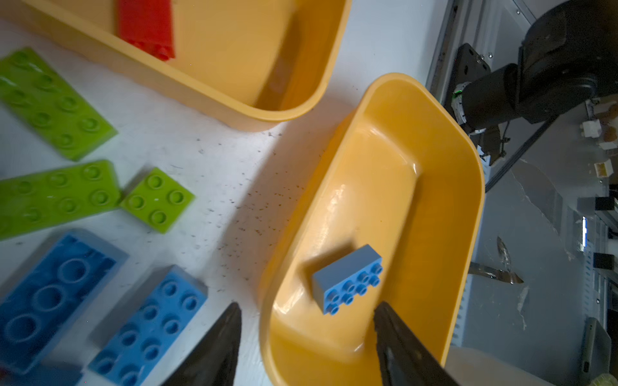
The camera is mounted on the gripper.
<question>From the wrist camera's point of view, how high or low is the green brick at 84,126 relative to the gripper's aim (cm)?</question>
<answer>6 centimeters up</answer>
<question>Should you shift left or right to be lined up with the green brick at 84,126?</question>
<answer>Left</answer>
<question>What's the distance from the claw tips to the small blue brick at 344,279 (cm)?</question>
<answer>Around 10 centimeters</answer>
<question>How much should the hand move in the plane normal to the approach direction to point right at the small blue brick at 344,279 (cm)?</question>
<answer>3 centimeters right / 6 centimeters down</answer>
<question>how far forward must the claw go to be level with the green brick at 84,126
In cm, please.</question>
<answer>Around 8 centimeters</answer>
